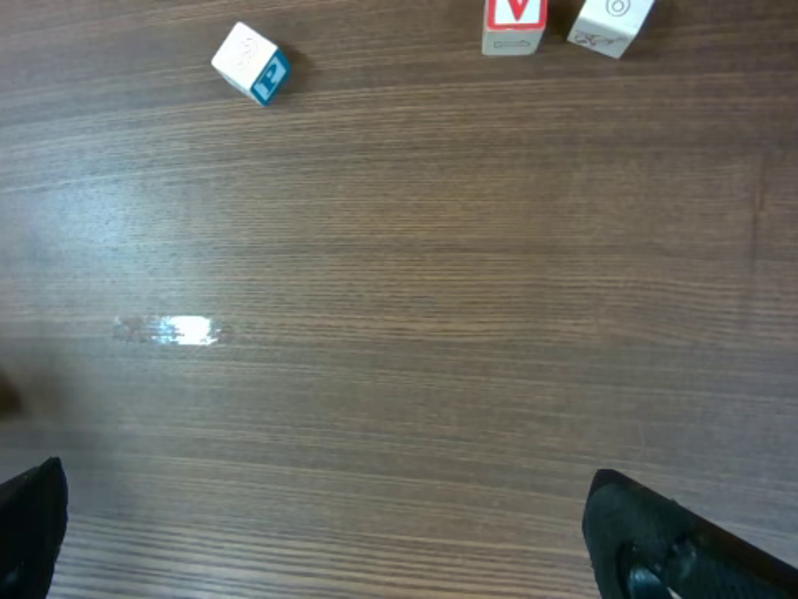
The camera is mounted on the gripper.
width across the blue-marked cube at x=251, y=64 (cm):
4.0
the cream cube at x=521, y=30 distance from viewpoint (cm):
28.6
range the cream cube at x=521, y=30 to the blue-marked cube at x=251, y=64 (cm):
15.0
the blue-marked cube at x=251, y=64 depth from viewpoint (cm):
31.4
